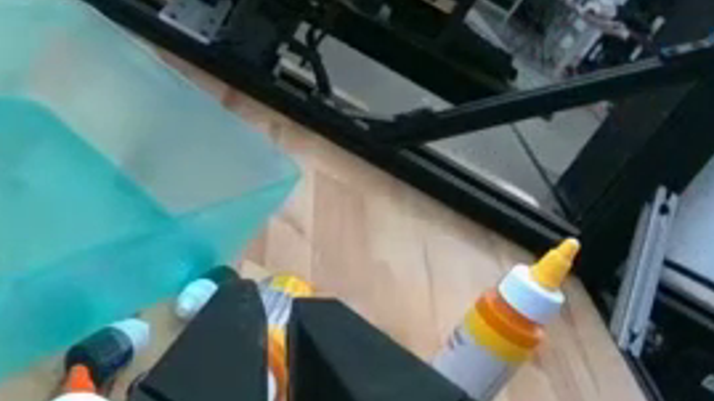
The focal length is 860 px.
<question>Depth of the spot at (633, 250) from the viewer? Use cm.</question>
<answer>80.5 centimeters.</answer>
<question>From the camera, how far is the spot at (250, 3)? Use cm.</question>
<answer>79.7 centimeters.</answer>
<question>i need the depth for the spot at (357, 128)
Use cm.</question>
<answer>79.6 centimeters.</answer>
